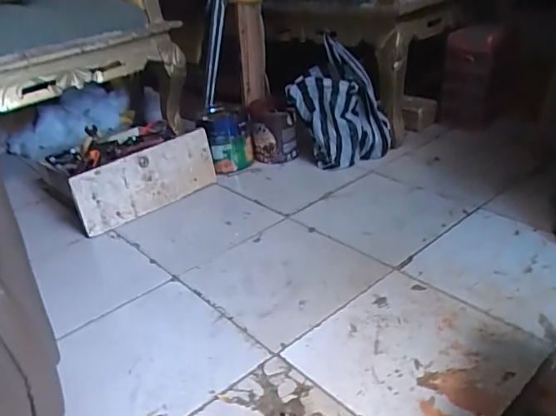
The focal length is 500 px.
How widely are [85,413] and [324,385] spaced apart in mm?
338

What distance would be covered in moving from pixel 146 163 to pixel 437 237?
26.34 inches

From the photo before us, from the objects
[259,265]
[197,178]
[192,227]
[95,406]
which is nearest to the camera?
[95,406]

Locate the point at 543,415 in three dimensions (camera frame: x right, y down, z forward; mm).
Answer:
(349, 274, 663)

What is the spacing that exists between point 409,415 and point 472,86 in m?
1.067

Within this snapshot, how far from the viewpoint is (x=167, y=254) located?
1061 millimetres

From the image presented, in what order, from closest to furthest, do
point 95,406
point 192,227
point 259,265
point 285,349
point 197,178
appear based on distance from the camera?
point 95,406 → point 285,349 → point 259,265 → point 192,227 → point 197,178

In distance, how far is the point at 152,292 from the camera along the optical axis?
95.7 centimetres

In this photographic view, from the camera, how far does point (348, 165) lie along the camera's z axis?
135.0 centimetres

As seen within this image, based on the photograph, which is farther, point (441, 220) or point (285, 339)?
point (441, 220)

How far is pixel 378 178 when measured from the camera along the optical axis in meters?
1.274

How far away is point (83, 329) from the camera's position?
861 mm

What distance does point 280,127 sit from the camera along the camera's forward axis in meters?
1.355

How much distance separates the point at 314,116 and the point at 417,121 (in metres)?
0.364

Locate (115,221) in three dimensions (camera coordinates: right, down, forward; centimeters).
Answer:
(-37.1, 3.1, 115.0)

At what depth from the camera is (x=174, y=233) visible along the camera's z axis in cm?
112.6

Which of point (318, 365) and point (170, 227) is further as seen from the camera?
point (170, 227)

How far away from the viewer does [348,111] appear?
134.0 cm

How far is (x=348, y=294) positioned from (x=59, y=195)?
809mm

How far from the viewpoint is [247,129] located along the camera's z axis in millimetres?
1316

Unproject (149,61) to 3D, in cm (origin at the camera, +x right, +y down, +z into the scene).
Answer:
(-34.5, -39.3, 135.4)

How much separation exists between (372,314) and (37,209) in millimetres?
896

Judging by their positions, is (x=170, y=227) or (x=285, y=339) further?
(x=170, y=227)
